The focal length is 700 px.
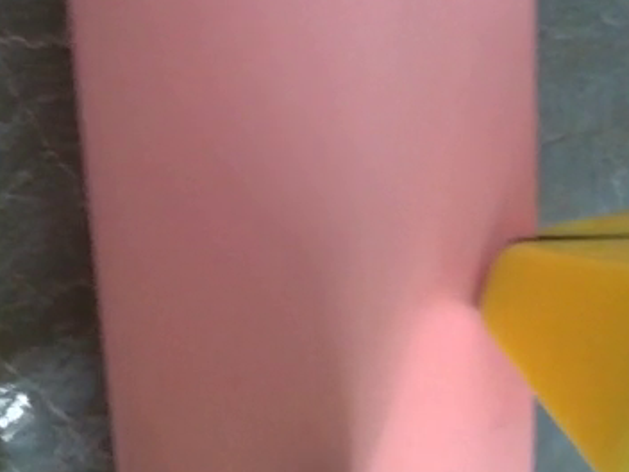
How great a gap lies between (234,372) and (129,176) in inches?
1.27

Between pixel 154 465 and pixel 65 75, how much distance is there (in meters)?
0.059

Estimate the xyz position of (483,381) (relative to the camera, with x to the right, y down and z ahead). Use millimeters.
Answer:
(30, 27, 133)

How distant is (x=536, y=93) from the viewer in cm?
16.1

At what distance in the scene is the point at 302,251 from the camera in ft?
0.332

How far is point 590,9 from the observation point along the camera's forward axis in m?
0.167

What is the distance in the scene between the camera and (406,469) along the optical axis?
121 mm

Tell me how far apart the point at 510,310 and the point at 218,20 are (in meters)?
0.067

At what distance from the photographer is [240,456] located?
0.343 ft

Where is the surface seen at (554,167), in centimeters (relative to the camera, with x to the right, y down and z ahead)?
(5.5, -1.6, 17.4)

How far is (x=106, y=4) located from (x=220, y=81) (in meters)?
0.017

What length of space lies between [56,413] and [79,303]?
17mm

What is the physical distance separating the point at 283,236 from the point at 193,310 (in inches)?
0.64

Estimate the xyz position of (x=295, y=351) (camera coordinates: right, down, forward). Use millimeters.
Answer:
(-3, 17, 104)

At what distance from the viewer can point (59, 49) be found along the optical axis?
85mm

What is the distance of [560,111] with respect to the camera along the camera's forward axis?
0.169m

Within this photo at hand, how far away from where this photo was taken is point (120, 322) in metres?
0.099

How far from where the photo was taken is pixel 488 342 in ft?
0.433
